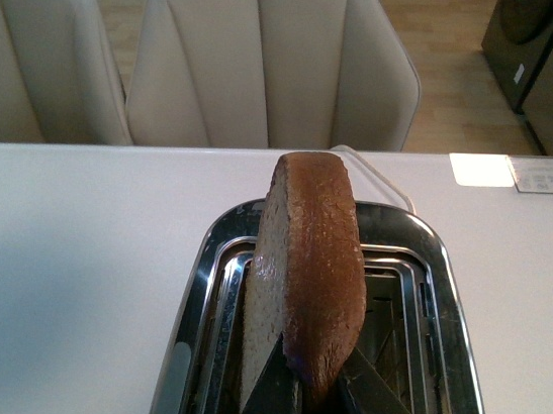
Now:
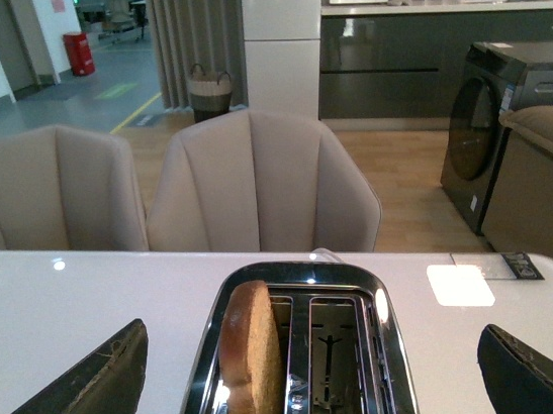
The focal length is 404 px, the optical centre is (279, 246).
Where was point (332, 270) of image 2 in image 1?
[367, 220]
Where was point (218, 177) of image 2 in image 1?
[215, 44]
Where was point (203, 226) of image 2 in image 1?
[199, 110]
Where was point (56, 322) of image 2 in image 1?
[24, 238]
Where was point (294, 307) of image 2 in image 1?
hidden
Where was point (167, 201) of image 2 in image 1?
[150, 78]
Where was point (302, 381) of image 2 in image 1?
out of view
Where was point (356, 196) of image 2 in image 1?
[390, 73]
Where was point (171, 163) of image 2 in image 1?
[152, 24]
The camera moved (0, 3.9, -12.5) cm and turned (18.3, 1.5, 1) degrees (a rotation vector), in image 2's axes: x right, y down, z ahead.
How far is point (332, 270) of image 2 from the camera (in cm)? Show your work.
Match in image 1: (367, 220)
Lens distortion: small
Without the rotation = (367, 220) rotated by (-18.3, -1.5, -1) degrees = (359, 350)
Disparity in y = 350 - 270 = 80 px
Pixels from centre = 350 - 246 = 104 px
Depth = (focal length * move down - pixels from centre * move ahead) / disparity = (404 * 3.9 - 104 * (-12.5)) / 80 = (1575.6 - (-1300)) / 80 = 2875.6 / 80 = 35.9 cm
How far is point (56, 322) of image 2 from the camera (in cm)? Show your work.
Match in image 1: (24, 238)
Lens distortion: small
Without the rotation = (24, 238) rotated by (-18.3, -1.5, -1) degrees = (-3, 377)
Disparity in x = -3 - 56 = -59 px
Pixels from centre = -3 - 279 = -282 px
Depth = (focal length * move right - pixels from centre * move ahead) / disparity = (404 * 0 - (-282) * (-12.5)) / (-59) = (0 - 3525) / (-59) = -3525 / (-59) = 59.7 cm
